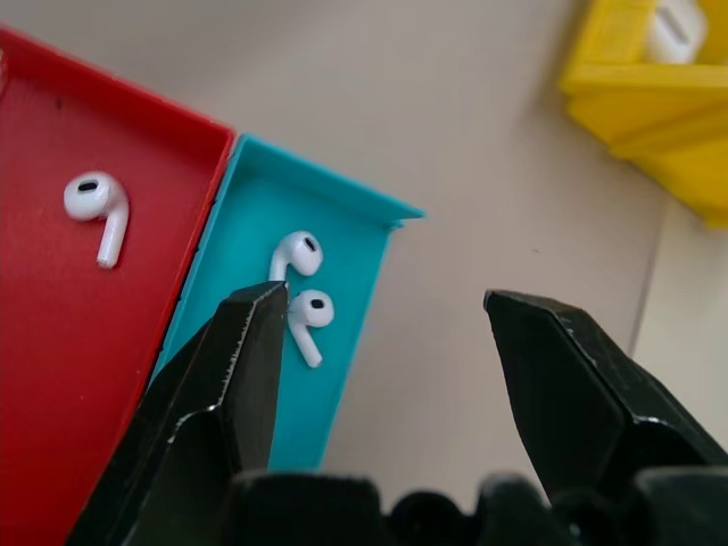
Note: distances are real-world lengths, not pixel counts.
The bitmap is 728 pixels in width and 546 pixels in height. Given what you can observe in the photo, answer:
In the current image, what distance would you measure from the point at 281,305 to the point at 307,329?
6.5cm

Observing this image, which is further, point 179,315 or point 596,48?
point 596,48

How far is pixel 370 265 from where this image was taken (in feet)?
0.55

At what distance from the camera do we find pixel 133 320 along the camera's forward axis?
0.467ft

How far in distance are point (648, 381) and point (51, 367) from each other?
15.4 centimetres

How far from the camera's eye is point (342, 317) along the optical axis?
0.16 metres

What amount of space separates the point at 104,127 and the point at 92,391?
3.28 inches

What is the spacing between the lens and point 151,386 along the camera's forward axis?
0.06 meters

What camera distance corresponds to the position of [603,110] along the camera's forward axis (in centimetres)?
20.2

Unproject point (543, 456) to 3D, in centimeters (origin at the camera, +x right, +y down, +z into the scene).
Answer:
(3.2, 3.2, 7.8)

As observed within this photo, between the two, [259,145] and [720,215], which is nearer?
[259,145]

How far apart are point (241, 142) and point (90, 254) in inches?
2.38

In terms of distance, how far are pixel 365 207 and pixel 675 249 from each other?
0.584 feet

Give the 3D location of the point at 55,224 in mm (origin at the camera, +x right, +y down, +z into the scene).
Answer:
(-93, -15, 137)

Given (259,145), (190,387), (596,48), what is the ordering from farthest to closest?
1. (596,48)
2. (259,145)
3. (190,387)

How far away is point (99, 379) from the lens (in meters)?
0.14

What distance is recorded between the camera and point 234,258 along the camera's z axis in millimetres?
151

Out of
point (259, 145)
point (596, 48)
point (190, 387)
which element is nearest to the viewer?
point (190, 387)

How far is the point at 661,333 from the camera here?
22.6 centimetres

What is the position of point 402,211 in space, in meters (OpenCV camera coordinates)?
(0.015, -0.022, 0.156)

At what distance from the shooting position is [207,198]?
134 mm

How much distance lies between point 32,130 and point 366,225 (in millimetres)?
111

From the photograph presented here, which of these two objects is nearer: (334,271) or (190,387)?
(190,387)
